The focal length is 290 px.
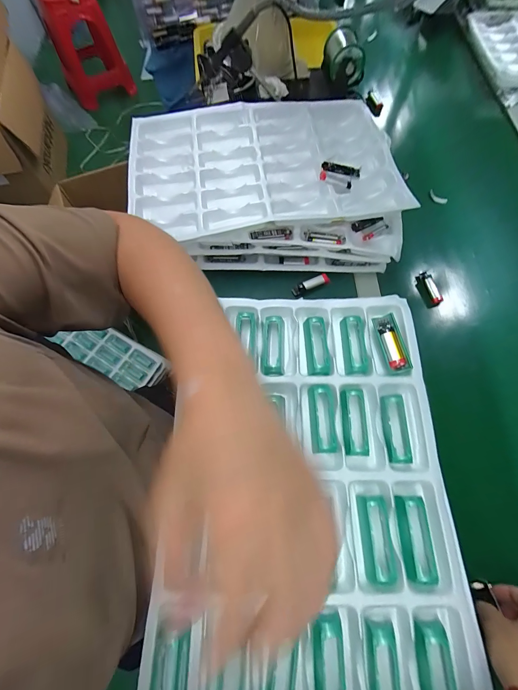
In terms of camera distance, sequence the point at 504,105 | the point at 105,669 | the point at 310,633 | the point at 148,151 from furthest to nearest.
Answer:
the point at 504,105
the point at 148,151
the point at 310,633
the point at 105,669

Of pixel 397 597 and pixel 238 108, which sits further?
pixel 238 108

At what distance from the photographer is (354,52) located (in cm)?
57.5

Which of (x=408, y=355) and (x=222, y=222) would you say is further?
(x=222, y=222)

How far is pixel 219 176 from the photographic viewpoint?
53.3 cm

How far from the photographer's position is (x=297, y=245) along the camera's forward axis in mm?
496

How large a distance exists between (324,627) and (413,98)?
1539 mm

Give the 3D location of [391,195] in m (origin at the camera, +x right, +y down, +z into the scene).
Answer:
(0.216, -0.246, 0.475)

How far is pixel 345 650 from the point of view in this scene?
0.928ft

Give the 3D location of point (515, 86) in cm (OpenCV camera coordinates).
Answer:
(65.5, -66.2, 74.2)

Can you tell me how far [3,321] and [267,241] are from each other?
0.382 meters

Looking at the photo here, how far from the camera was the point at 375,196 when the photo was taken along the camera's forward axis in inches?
19.33

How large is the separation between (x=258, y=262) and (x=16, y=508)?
1.510 feet

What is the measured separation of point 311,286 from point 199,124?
388 mm

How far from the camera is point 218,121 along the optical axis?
570mm

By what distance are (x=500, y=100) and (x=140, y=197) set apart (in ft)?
3.108

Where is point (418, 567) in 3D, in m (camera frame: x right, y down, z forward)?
(0.161, 0.223, 0.293)

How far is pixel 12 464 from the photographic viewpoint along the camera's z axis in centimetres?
18.1

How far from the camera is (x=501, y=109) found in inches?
29.69

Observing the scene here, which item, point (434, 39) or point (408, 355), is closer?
point (408, 355)

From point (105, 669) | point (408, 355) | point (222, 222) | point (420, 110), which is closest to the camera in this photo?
point (105, 669)

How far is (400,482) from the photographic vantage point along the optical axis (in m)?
0.331

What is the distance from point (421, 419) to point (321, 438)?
0.426ft
